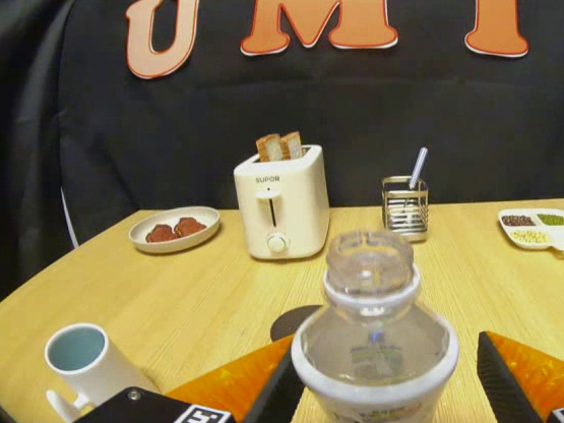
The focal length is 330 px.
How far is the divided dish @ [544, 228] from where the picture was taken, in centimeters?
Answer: About 41.1 centimeters from the camera.
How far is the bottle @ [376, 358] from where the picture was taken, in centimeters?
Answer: About 9.7 centimeters from the camera.
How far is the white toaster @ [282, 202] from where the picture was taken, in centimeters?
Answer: About 46.7 centimeters from the camera.
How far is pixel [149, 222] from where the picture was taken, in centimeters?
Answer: About 70.1 centimeters from the camera.
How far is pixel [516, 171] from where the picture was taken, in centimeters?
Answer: About 58.2 centimeters from the camera.
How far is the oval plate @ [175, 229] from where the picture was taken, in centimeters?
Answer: About 65.6 centimeters from the camera.
